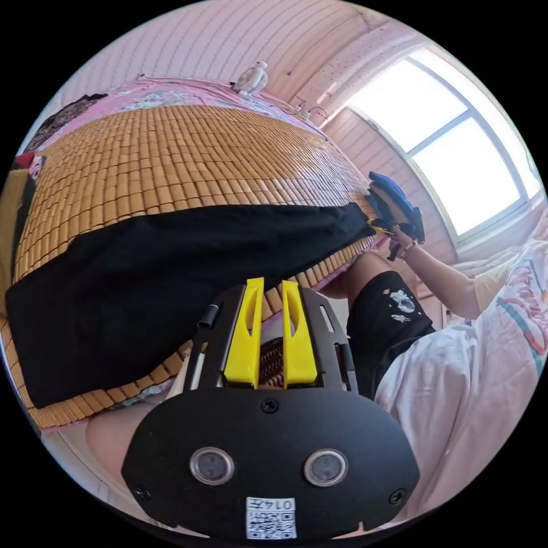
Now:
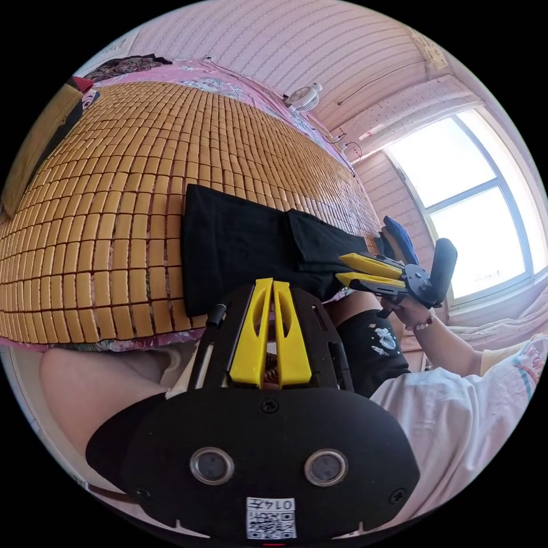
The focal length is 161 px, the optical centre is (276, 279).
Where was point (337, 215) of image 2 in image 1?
[322, 186]
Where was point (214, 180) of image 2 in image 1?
[189, 196]
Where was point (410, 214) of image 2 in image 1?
[392, 162]
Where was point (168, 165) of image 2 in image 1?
[138, 200]
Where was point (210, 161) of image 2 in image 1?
[178, 179]
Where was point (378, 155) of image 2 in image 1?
[344, 112]
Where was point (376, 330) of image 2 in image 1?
[391, 296]
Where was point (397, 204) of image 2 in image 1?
[377, 155]
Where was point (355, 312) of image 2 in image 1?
[366, 279]
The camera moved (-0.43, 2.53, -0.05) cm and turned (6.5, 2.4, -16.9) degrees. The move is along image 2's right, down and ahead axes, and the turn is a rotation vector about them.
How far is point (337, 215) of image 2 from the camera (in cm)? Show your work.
In image 1: (322, 186)
Lens distortion: too large to triangulate
Depth ≈ 55.1 cm
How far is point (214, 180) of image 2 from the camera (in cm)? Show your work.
In image 1: (189, 196)
Lens distortion: too large to triangulate
Depth ≈ 26.0 cm
